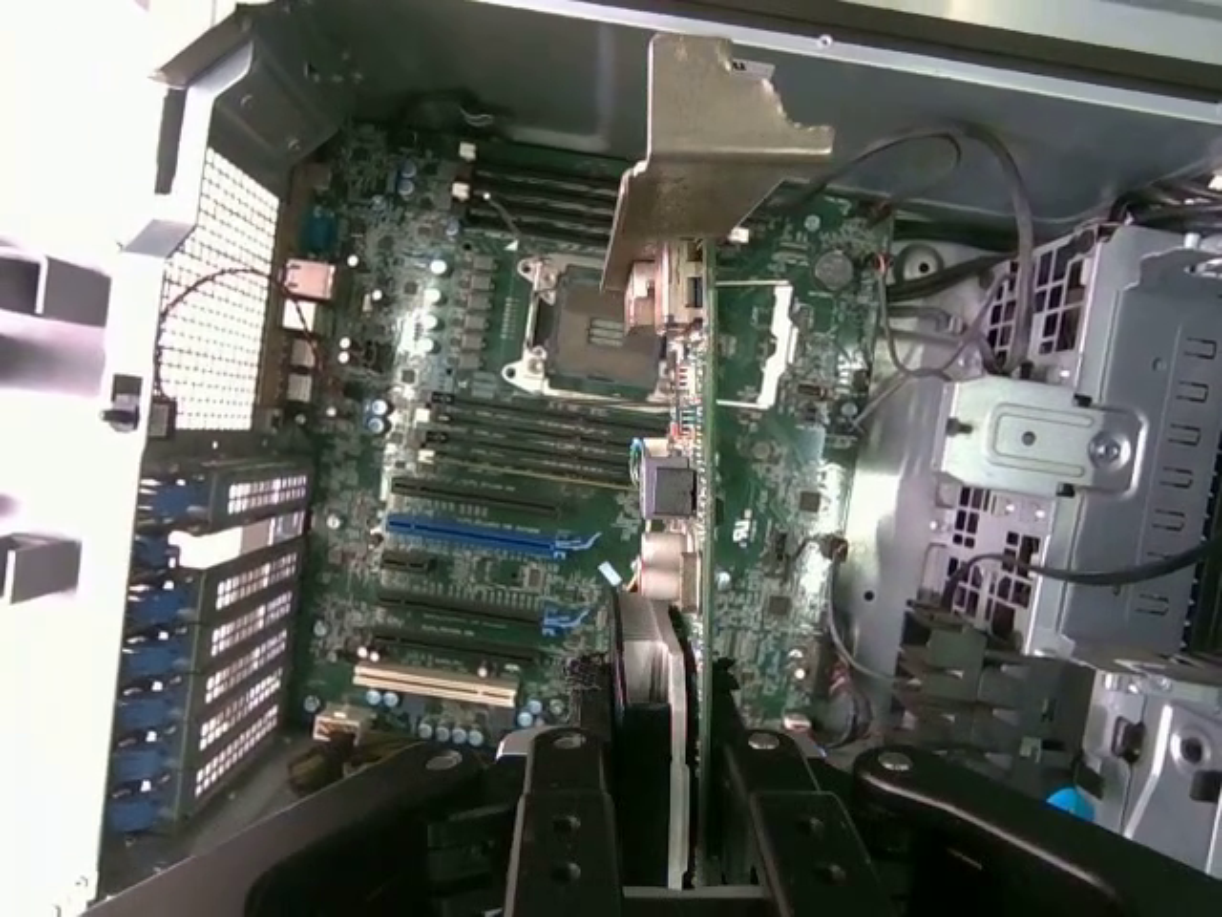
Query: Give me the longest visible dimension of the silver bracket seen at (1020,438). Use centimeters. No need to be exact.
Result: About 9 cm.
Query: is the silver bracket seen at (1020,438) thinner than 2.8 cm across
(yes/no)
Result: No.
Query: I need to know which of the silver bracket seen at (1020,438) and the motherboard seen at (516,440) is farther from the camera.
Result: The motherboard.
